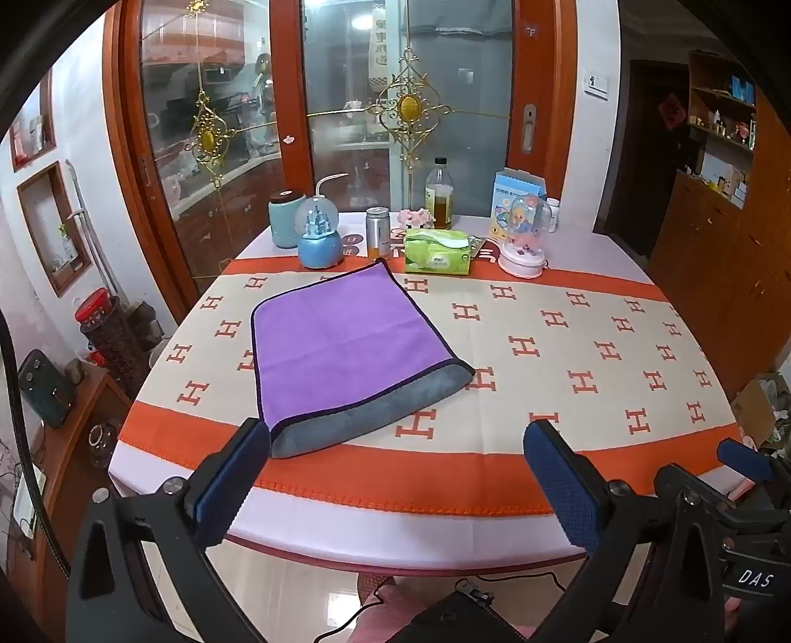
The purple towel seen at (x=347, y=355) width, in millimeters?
293

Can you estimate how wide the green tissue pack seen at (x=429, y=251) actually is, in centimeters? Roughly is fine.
13

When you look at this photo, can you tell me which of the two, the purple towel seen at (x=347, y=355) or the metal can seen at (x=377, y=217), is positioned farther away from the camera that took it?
metal can

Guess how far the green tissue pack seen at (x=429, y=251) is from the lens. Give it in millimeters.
588

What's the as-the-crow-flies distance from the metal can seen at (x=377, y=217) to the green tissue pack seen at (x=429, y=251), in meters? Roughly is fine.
0.13

